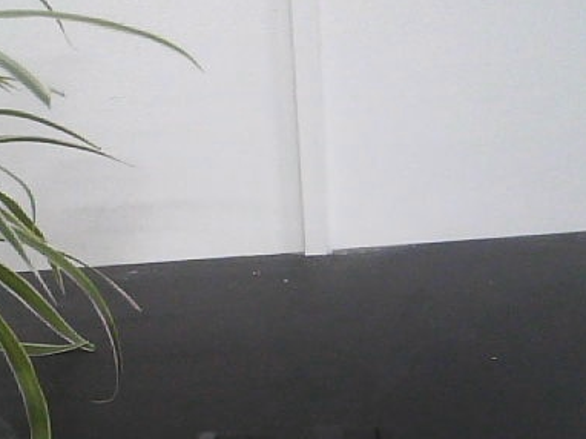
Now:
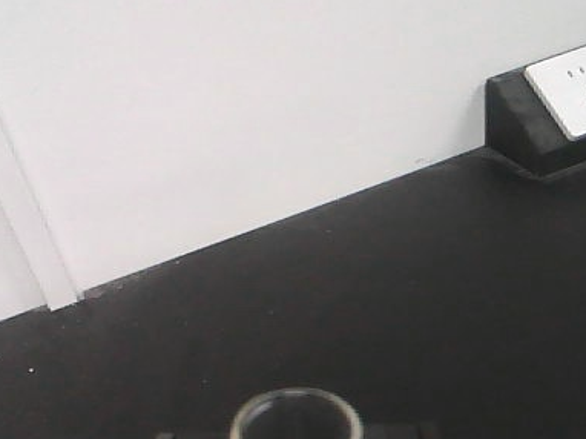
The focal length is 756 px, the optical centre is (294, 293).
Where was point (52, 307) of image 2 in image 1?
[307, 254]
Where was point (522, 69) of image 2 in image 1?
out of view
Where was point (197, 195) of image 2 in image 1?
[445, 195]
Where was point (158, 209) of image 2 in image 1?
[411, 197]
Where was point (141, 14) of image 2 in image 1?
[446, 35]
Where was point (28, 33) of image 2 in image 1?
[360, 31]
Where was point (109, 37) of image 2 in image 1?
[417, 48]
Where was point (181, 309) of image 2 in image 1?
[413, 270]
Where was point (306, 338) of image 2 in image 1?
[520, 301]
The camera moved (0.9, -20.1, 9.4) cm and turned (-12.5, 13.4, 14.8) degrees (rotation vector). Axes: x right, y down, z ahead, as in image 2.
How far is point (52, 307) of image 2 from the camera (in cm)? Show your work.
Same point in image 1: (307, 254)
Lens distortion: small
Without the rotation = (307, 254) rotated by (12.5, -13.4, -14.8) degrees = (93, 104)
Disparity in y = 104 - 307 = -203 px
Pixels from centre = 104 - 293 = -189 px
Depth = (focal length × move down - pixels from centre × move ahead) / disparity = (756 × (-20.1) - (-189) × 9.4) / (-203) = (-15195.6 - (-1776.6)) / (-203) = -13419 / (-203) = 66.1 cm
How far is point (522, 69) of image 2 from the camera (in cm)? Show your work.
Same point in image 1: out of view, so can't triangulate
Depth by eye ≈ 72.1 cm
